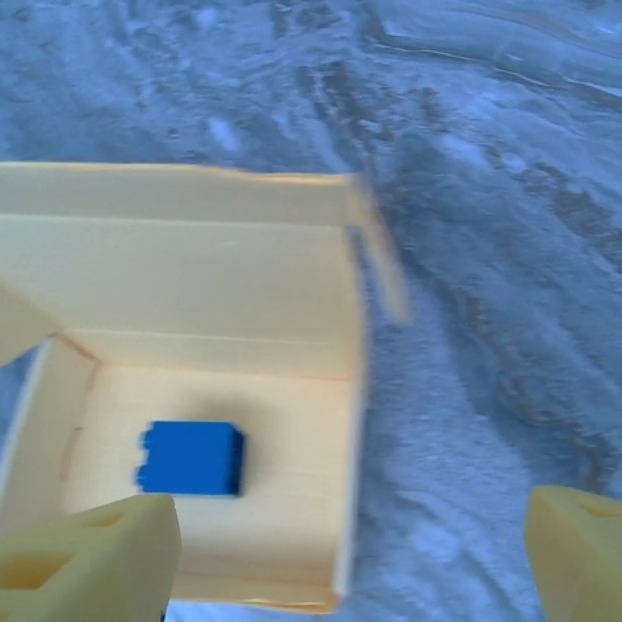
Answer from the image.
From the TCP, which is closer: the small blue block or the box near <180, 291>? Reply in plain English.
=> The nearer one: the box.
